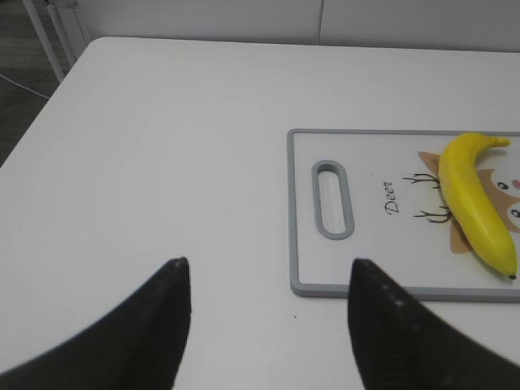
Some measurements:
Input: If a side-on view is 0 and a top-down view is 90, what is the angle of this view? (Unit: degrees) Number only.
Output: 50
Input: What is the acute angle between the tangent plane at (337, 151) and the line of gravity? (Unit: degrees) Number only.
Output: 90
